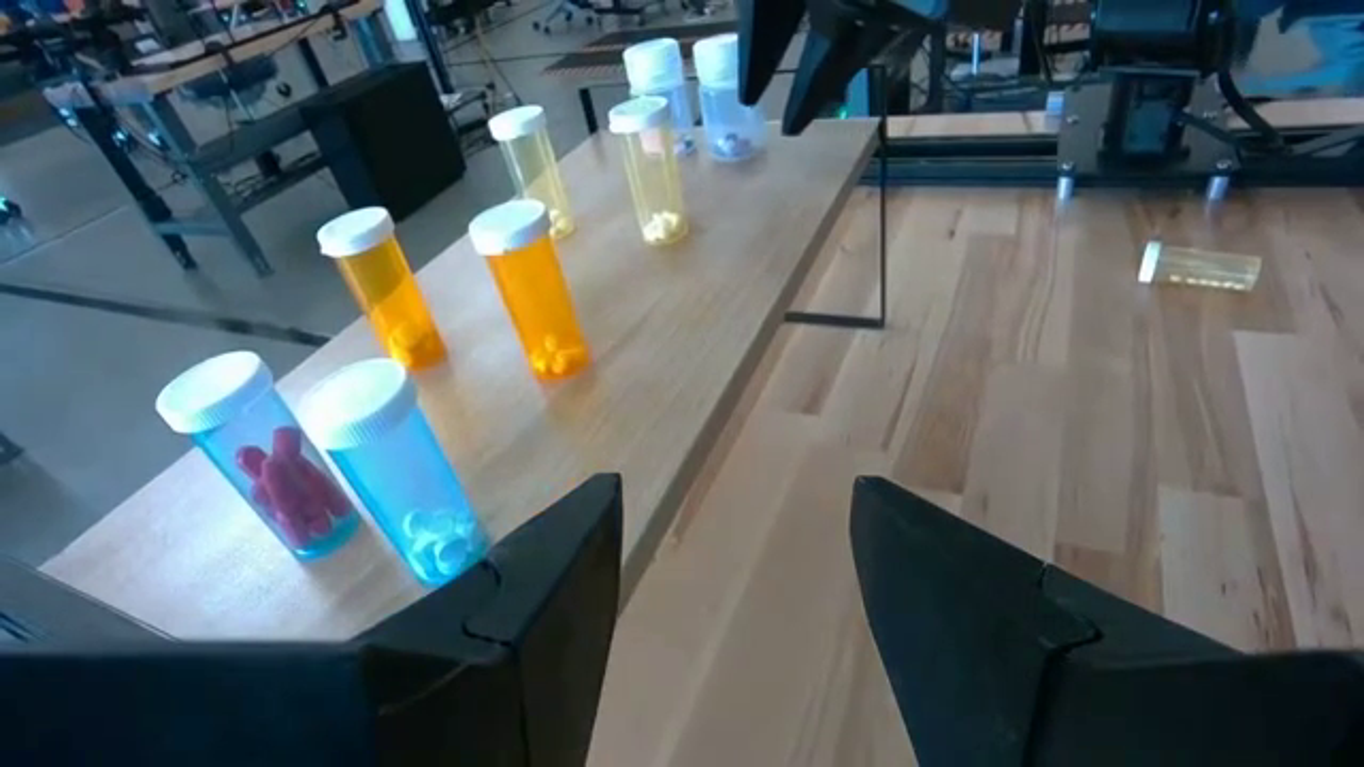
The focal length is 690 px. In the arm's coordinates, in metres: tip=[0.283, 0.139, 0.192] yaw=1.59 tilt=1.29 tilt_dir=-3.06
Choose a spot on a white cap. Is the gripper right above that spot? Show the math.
White cap: at (216, 390)
Going straight down, the gripper lands: below the picture
Offset right in the picture ≈ -0.140 m
Offset up in the picture ≈ 0.070 m
Picture right, in the arm's axes = (cos(yaw), sin(yaw)) = (cos(1.59), sin(1.59)) = (-0.019, 1.000)
Picture up, in the arm's axes = (-sin(yaw), cos(yaw)) = (-1.000, -0.019)
Move = offset right × picture right + offset up × picture up = -0.140 × (-0.019, 1.000) + 0.070 × (-1.000, -0.019) = (-0.067, -0.141) m
Goal = tip + move = (0.283, 0.139) + (-0.067, -0.141) = (0.216, -0.002) m
Distance to move = √((-0.067)² + (-0.141)²) = 0.156 m
Lined up (within 0.02 m)? 0.156 ≥ 0.02, so no
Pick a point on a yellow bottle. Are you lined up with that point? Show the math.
Yellow bottle: at (356, 241)
Going straight down, the gripper lands: below the picture
Offset right in the picture ≈ -0.134 m
Offset up in the picture ≈ 0.159 m
Picture right, in the arm's axes = (cos(yaw), sin(yaw)) = (cos(1.59), sin(1.59)) = (-0.019, 1.000)
Picture up, in the arm's axes = (-sin(yaw), cos(yaw)) = (-1.000, -0.019)
Move = offset right × picture right + offset up × picture up = -0.134 × (-0.019, 1.000) + 0.159 × (-1.000, -0.019) = (-0.156, -0.137) m
Goal = tip + move = (0.283, 0.139) + (-0.156, -0.137) = (0.127, 0.002) m
Distance to move = √((-0.156)² + (-0.137)²) = 0.208 m
Lined up (within 0.02 m)? 0.208 ≥ 0.02, so no
